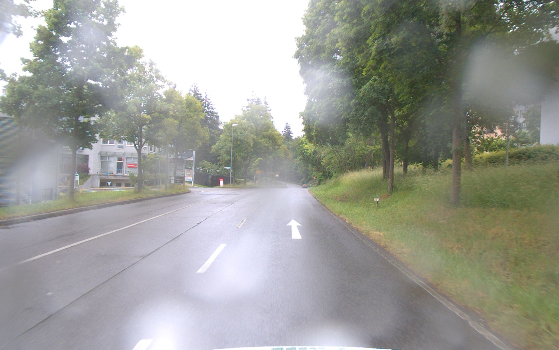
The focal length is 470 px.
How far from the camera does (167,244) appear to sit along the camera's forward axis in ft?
33.2

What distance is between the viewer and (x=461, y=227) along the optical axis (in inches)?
485

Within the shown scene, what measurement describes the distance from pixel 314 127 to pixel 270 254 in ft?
70.1

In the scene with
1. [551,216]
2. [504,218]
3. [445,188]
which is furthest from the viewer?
[445,188]

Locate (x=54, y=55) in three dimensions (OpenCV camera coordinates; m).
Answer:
(-9.76, -4.74, 20.00)

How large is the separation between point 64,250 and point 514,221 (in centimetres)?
976

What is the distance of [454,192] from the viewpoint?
1471cm

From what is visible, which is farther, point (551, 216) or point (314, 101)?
point (314, 101)

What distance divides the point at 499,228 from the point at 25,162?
30.4 metres

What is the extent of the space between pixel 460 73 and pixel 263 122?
67084mm

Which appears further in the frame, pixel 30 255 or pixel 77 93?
pixel 77 93

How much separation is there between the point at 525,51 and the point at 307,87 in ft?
67.1

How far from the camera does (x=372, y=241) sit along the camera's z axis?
11.7m

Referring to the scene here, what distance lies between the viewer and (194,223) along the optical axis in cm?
1414

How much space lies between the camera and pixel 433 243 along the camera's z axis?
1034 centimetres

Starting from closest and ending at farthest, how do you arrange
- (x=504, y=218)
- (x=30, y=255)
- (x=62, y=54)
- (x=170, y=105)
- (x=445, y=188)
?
1. (x=30, y=255)
2. (x=504, y=218)
3. (x=445, y=188)
4. (x=62, y=54)
5. (x=170, y=105)

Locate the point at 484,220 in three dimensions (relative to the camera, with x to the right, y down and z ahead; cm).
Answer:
(508, 117, 1192)

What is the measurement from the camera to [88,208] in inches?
735

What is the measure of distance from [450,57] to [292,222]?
22.2 feet

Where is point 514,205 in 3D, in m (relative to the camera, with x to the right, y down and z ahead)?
(5.76, 0.79, 11.75)

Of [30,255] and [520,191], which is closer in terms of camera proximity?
[30,255]

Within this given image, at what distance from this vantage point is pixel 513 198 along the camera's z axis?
1207 centimetres

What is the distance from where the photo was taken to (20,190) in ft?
103
